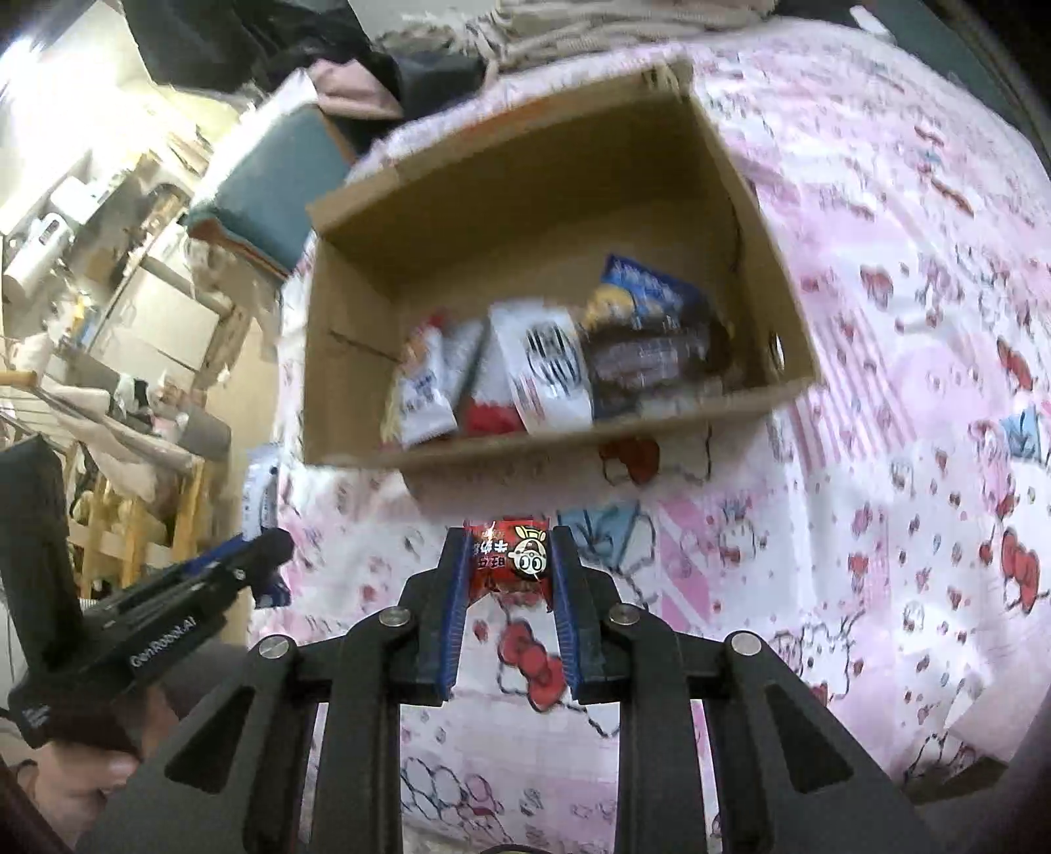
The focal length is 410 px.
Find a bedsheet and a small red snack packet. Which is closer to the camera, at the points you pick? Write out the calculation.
Bedsheet: at (702, 529), depth: about 21.3 cm
Small red snack packet: at (512, 550), depth: about 11.3 cm
Comparison: 11.3 < 21.3
Closer: small red snack packet
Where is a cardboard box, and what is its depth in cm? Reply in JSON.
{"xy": [519, 203], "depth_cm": 26.6}
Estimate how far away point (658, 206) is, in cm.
26.0
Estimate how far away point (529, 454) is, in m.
0.282
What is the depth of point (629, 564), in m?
0.225
